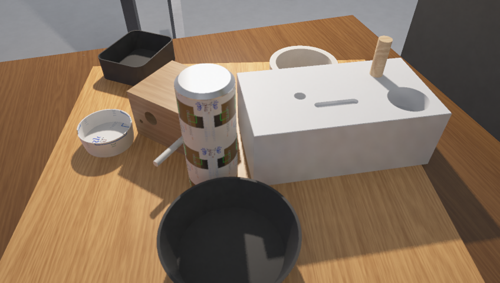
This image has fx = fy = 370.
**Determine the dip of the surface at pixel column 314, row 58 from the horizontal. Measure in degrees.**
about 90 degrees

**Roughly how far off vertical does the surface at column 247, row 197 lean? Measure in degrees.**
about 19 degrees

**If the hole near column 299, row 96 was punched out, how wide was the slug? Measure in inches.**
about 0.5in

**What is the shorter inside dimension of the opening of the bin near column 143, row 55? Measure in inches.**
about 3.0in

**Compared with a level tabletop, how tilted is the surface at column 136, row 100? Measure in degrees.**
about 90 degrees

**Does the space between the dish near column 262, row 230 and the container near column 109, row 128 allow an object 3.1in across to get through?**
yes

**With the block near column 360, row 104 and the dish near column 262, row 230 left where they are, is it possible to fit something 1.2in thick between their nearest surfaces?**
no

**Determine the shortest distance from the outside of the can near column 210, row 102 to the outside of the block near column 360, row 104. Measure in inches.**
about 0.6in

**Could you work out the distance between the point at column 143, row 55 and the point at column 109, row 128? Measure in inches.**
about 7.4in

